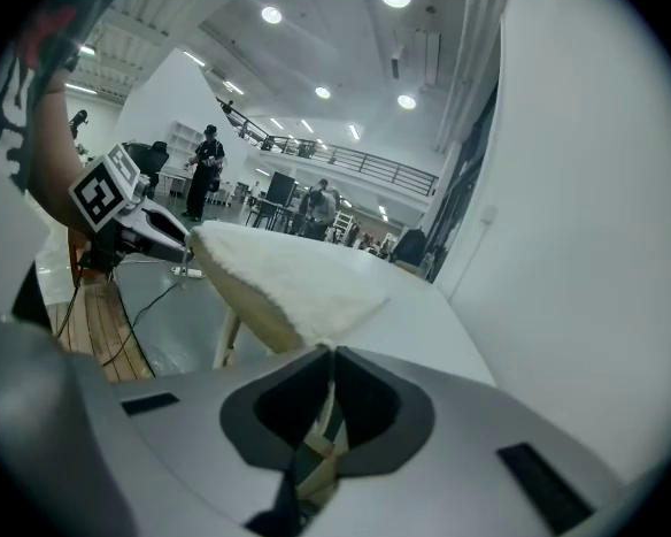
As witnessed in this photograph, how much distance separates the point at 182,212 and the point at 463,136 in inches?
300.24

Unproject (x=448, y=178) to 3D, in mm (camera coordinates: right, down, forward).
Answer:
(3393, -2631, 4219)

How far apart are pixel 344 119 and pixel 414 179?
12.922 feet

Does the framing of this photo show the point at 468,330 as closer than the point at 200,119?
Yes

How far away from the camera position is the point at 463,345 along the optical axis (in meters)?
0.298

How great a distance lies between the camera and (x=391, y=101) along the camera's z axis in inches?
173.41

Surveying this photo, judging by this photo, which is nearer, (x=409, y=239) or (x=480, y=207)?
(x=480, y=207)

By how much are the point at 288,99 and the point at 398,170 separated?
5995 millimetres

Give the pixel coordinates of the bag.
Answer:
(282, 282)

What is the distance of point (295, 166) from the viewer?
6.841 m

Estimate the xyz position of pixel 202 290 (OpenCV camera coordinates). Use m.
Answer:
(-1.217, 0.215, 1.354)

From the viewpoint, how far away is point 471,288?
658 millimetres

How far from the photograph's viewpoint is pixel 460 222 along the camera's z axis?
2.282 meters

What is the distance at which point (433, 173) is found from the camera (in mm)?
5273

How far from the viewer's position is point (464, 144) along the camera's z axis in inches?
147.48

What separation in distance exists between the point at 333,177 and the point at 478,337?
280.54 inches

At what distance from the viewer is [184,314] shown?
1038 mm

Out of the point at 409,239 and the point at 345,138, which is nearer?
the point at 409,239
